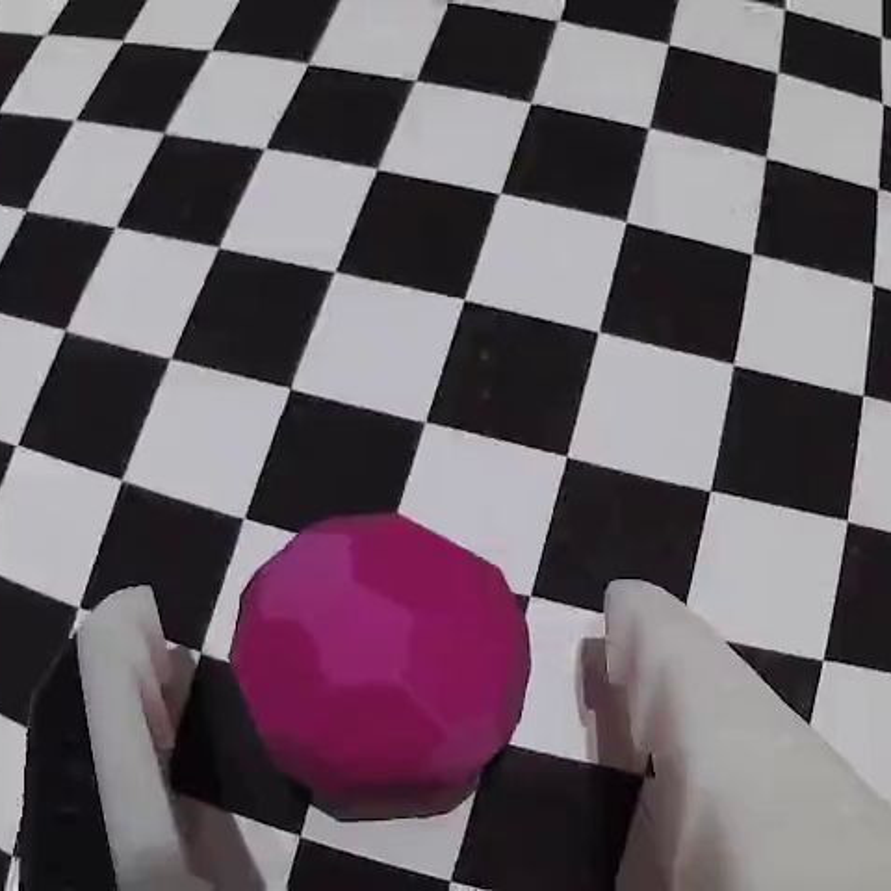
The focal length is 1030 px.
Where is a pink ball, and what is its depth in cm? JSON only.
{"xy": [383, 639], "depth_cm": 9.8}
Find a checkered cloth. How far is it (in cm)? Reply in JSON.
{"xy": [656, 288], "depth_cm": 15.1}
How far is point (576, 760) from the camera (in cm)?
12.6
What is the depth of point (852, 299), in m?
0.151
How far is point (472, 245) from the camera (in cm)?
15.3
